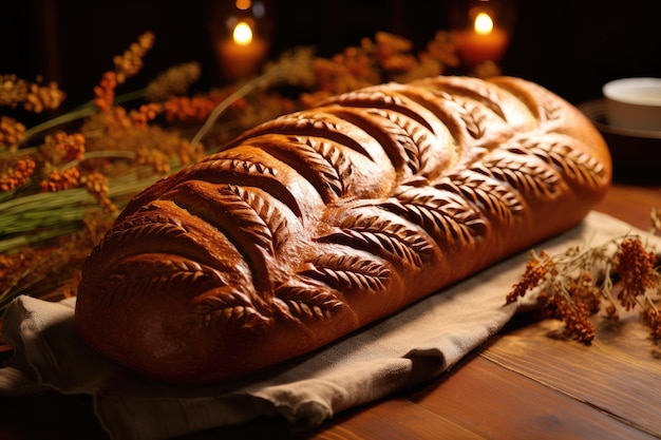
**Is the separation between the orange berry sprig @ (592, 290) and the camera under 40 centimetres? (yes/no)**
no

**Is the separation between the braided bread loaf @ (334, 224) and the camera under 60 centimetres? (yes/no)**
no

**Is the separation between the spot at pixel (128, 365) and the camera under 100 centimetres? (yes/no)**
yes

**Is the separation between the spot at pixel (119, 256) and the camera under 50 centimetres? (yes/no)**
no

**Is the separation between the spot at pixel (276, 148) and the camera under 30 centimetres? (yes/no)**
no

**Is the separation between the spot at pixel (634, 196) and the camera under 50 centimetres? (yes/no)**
no

